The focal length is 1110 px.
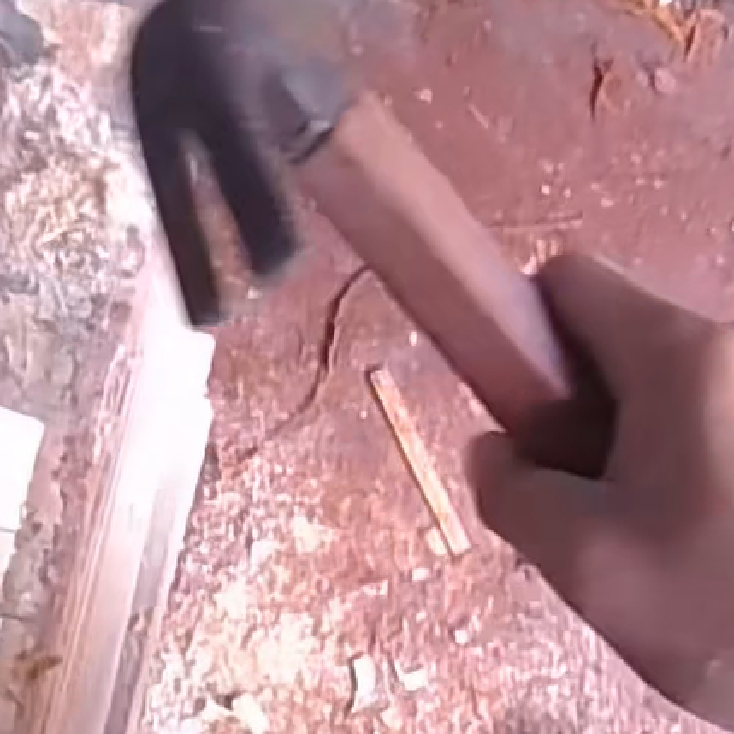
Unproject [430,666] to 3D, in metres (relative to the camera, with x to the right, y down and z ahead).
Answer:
(0.073, 0.362, 1.320)

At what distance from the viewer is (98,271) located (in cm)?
53.0

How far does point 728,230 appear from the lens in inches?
60.33

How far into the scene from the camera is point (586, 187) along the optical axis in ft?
4.95

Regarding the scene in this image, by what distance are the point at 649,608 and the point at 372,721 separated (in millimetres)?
1115

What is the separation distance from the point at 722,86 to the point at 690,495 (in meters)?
1.46

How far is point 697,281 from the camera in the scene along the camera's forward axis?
4.937 ft

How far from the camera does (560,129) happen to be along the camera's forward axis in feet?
5.02

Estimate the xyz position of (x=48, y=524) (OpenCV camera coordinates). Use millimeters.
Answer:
(-149, 74, 498)

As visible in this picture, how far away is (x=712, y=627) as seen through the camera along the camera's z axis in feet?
0.78

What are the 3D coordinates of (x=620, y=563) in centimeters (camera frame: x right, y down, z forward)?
(5.4, 4.3, 24.5)

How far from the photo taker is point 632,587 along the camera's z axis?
24.4cm

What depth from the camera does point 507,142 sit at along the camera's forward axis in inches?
59.80

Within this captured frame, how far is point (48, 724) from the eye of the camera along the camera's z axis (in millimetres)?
497
